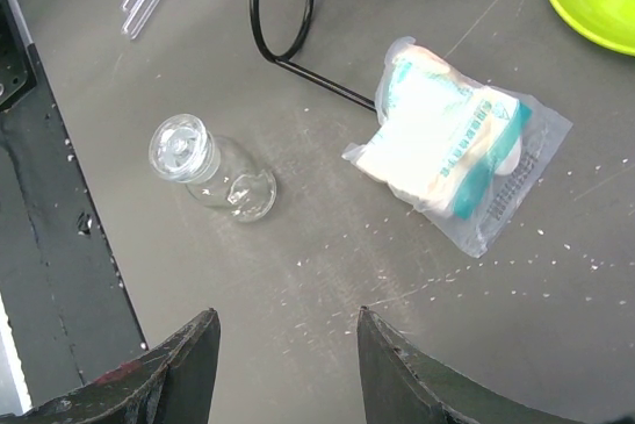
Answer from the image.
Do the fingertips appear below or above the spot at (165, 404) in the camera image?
The fingertips appear above the spot at (165, 404) in the camera image.
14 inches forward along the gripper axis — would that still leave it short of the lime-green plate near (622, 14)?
No.
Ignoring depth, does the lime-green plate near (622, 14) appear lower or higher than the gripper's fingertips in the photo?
In the photo, the lime-green plate near (622, 14) appears higher than the gripper's fingertips.
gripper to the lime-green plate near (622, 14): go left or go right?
Confirmed: right.
